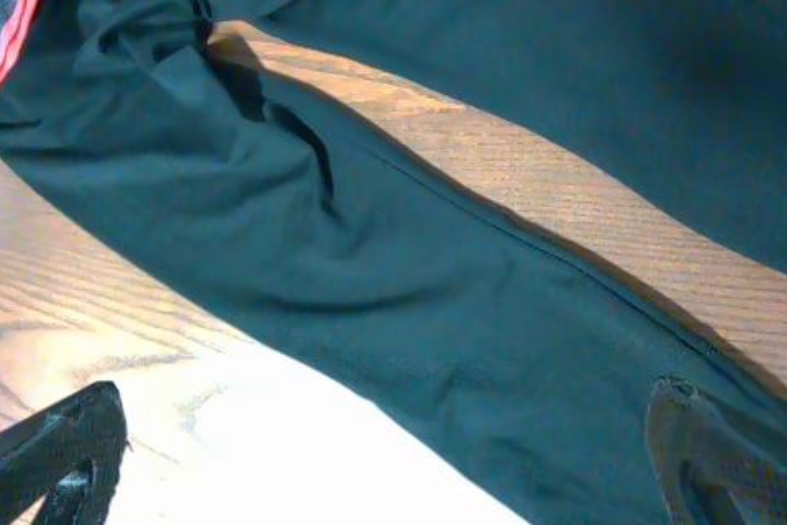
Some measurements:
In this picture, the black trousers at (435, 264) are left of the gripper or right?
right
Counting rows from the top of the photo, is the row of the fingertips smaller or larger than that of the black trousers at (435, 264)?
larger
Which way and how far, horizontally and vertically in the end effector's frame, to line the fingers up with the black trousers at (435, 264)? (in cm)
right 3.1, down 8.0
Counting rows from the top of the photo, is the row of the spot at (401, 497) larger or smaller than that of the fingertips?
larger
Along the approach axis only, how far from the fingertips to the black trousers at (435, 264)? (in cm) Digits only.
20.7
